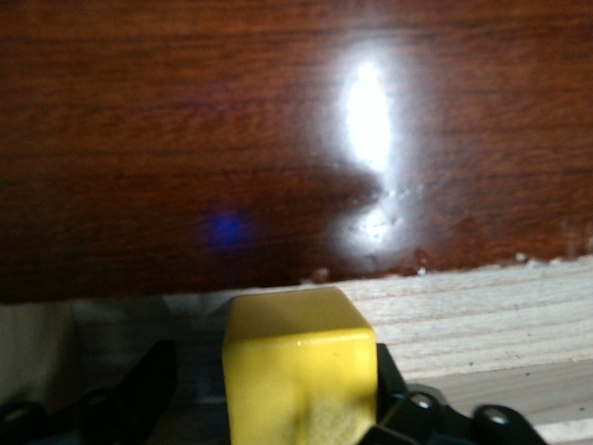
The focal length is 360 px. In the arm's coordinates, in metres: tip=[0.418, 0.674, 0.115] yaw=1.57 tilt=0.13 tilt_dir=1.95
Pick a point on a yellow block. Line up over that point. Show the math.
Yellow block: at (299, 349)
Where the gripper would land: (275, 354)
Offset right in the picture ≈ 0.006 m
Offset up in the picture ≈ 0.020 m
Picture right, in the arm's axes = (cos(yaw), sin(yaw)) = (cos(1.57), sin(1.57)) = (0.001, 1.000)
Picture up, in the arm's axes = (-sin(yaw), cos(yaw)) = (-1.000, 0.001)
Move = offset right × picture right + offset up × picture up = 0.006 × (0.001, 1.000) + 0.020 × (-1.000, 0.001) = (-0.020, 0.006) m
Target = tip + move = (0.418, 0.674) + (-0.020, 0.006) = (0.398, 0.680) m
Length of the move = √((-0.020)² + 0.006²) = 0.021 m
Lined up before the move (within 0.02 m)? 0.021 ≥ 0.02, so no
